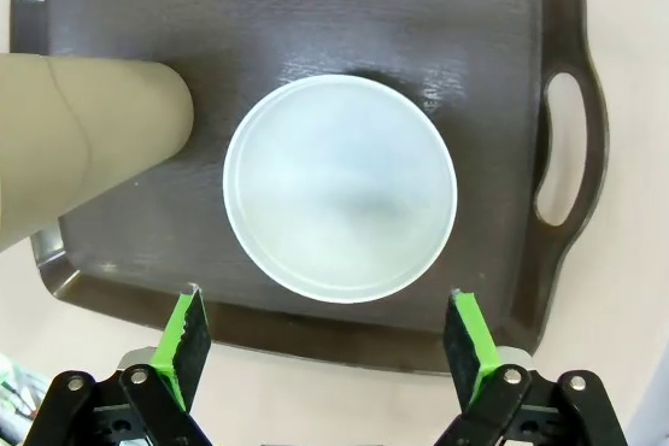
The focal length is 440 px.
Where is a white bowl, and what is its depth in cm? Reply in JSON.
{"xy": [339, 188], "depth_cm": 25.6}
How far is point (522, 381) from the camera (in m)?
0.093
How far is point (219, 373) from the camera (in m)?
0.331
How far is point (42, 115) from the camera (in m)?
0.141
